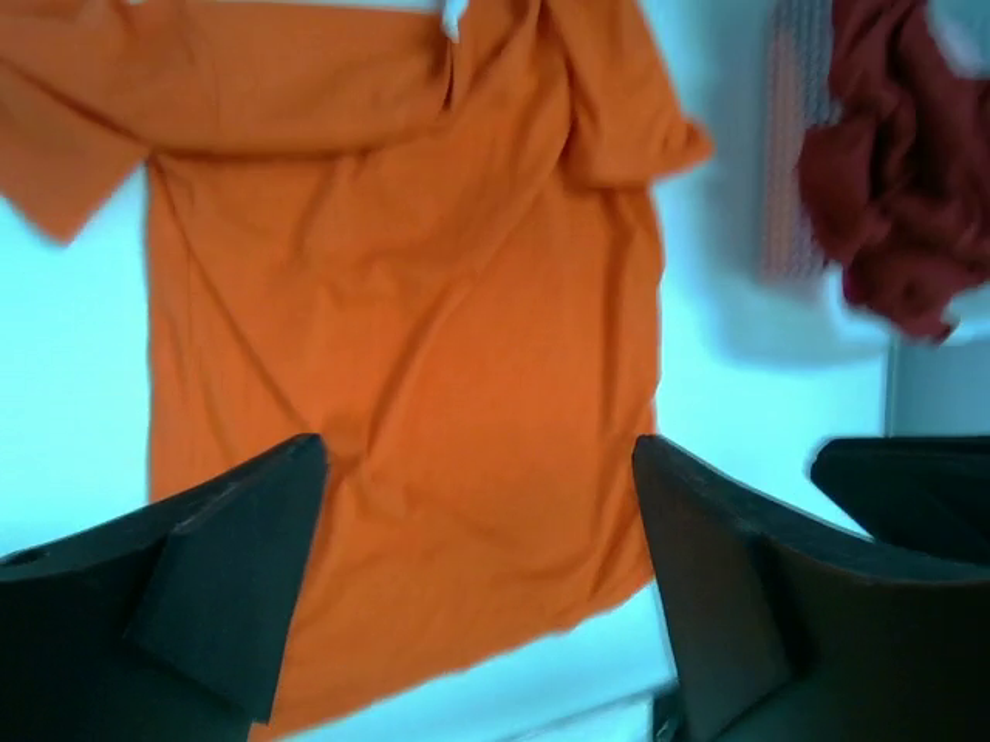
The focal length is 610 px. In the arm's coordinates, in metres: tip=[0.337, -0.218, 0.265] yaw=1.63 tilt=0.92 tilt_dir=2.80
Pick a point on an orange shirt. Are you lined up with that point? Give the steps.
Orange shirt: pixel (404, 240)
Where the gripper would land if it went straight down: (308, 382)
Error right in the picture ≈ 0.061 m
Error up in the picture ≈ 0.090 m
Picture right, in the arm's axes = (cos(yaw), sin(yaw)) = (cos(1.63), sin(1.63)) = (-0.059, 0.998)
Picture up, in the arm's axes = (-sin(yaw), cos(yaw)) = (-0.998, -0.059)
Move = error right · picture right + error up · picture up = 0.061 · (-0.059, 0.998) + 0.090 · (-0.998, -0.059) = (-0.093, 0.056) m
Target = tip + move = (0.337, -0.218) + (-0.093, 0.056) = (0.244, -0.162) m
Length of the move = √((-0.093)² + 0.056²) = 0.109 m
Lined up (within 0.02 m)? 0.109 ≥ 0.02, so no
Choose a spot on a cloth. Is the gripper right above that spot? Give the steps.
Cloth: pixel (894, 176)
Where the gripper would land if it went straight down: (308, 382)
Error right in the picture ≈ 0.383 m
Error up in the picture ≈ 0.138 m
Picture right, in the arm's axes = (cos(yaw), sin(yaw)) = (cos(1.63), sin(1.63)) = (-0.059, 0.998)
Picture up, in the arm's axes = (-sin(yaw), cos(yaw)) = (-0.998, -0.059)
Move = error right · picture right + error up · picture up = 0.383 · (-0.059, 0.998) + 0.138 · (-0.998, -0.059) = (-0.160, 0.374) m
Target = tip + move = (0.337, -0.218) + (-0.160, 0.374) = (0.177, 0.156) m
Length of the move = √((-0.160)² + 0.374²) = 0.407 m
Lined up (within 0.02 m)? 0.407 ≥ 0.02, so no
